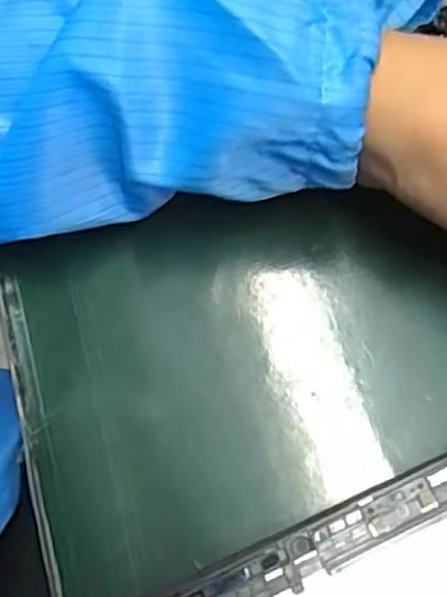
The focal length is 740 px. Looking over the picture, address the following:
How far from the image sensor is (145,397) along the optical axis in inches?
10.04

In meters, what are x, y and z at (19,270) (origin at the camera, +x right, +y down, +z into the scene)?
(-0.073, -0.011, 0.271)

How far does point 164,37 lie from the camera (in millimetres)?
204

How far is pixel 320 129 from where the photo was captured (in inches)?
7.95

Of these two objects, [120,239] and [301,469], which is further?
[120,239]

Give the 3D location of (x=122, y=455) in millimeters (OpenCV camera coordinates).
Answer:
(-33, 50, 251)

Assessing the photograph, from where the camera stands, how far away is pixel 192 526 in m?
0.245

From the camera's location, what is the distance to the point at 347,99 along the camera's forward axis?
0.648 ft

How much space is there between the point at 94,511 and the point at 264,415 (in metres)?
0.062

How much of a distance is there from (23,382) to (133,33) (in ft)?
0.405

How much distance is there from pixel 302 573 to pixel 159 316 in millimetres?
95

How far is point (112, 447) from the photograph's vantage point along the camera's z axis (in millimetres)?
252

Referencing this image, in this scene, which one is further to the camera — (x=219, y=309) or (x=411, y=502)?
(x=219, y=309)

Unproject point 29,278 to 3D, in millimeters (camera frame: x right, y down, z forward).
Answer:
(-69, -8, 269)

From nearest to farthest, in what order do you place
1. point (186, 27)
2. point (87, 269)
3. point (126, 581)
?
point (186, 27)
point (126, 581)
point (87, 269)

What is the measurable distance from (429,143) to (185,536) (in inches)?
5.61

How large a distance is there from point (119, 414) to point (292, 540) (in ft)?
0.234

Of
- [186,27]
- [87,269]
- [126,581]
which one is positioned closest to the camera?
[186,27]

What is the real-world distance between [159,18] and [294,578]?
0.526ft

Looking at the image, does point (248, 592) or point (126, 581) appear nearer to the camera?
point (248, 592)

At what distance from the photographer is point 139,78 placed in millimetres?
209

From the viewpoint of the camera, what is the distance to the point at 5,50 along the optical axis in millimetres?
222

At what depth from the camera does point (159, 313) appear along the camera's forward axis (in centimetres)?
26.2
